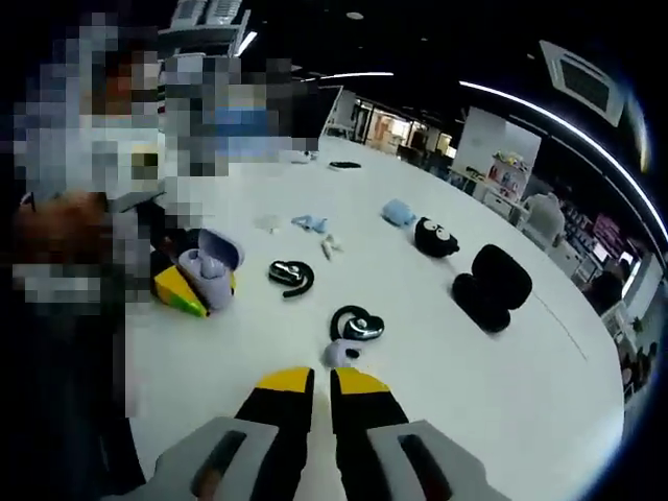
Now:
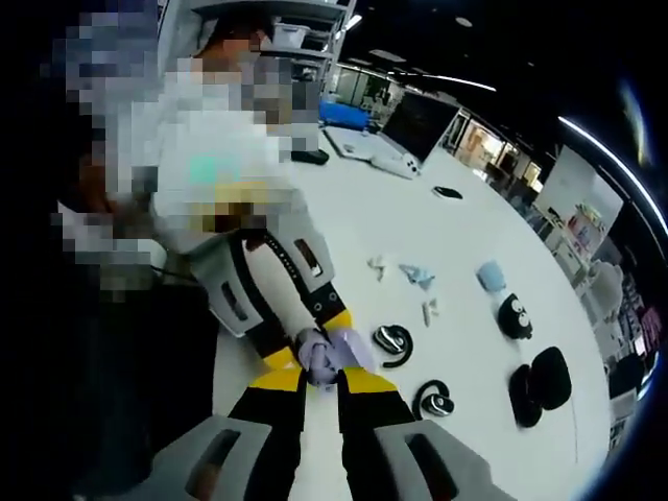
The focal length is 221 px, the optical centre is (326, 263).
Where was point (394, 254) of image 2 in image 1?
[285, 214]
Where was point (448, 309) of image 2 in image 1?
[351, 244]
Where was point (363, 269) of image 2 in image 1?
[253, 230]
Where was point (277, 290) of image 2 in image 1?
hidden
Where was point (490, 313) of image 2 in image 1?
[405, 242]
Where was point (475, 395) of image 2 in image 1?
[412, 312]
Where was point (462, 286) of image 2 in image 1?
[366, 226]
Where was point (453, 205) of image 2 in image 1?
[351, 173]
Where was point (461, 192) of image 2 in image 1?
[360, 162]
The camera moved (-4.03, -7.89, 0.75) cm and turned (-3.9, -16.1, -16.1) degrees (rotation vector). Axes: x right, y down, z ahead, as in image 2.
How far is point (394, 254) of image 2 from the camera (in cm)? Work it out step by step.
In image 1: (285, 214)
Lens distortion: small
With the camera's turn undone = (285, 214) rotated by (3.9, 16.1, 16.1) degrees = (364, 197)
Disparity in y = 197 − 254 = -57 px
Pixels from centre = 197 − 263 = -66 px
Depth = (focal length × move down − pixels from centre × move ahead) / disparity = (221 × (-7.89) − (-66) × 0.75) / (-57) = (-1743.69 − (-49.5)) / (-57) = -1694.19 / (-57) = 29.7 cm
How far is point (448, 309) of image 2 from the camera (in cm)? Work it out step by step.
In image 1: (351, 244)
Lens distortion: too large to triangulate
Depth ≈ 24.4 cm
